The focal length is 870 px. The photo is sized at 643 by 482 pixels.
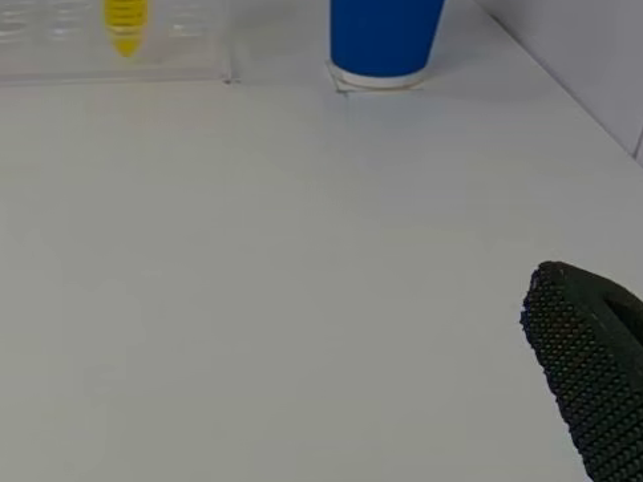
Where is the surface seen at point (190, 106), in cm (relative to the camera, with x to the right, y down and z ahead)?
(-7.8, -7.8, 51.2)

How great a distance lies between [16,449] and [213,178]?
0.203m

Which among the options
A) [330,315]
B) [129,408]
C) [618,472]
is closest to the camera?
[618,472]

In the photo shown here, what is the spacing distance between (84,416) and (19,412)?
0.93 inches

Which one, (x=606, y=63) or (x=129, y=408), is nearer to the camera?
(x=129, y=408)

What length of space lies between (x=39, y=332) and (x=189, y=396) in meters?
0.070

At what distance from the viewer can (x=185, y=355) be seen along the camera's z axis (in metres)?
0.325

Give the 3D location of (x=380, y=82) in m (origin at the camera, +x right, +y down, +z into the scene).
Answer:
(0.031, -0.092, 0.544)

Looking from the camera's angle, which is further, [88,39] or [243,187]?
[88,39]

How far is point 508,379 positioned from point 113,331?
148mm

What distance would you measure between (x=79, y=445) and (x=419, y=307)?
153 mm

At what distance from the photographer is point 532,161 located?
485mm

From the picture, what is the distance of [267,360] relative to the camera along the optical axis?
12.90 inches

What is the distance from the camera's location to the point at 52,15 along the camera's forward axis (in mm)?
524

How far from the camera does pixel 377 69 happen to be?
1.765 feet

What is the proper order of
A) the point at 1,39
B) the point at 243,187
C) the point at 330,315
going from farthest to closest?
the point at 1,39
the point at 243,187
the point at 330,315

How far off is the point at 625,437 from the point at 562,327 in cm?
1.9

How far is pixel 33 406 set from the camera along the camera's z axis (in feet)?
0.958

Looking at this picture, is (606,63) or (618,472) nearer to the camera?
(618,472)

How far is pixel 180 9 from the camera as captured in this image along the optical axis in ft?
1.793

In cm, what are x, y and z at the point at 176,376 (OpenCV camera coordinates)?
(-5.4, 5.0, 31.4)

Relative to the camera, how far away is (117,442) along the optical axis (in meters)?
0.282

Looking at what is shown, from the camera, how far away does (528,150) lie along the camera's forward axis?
1.619 feet
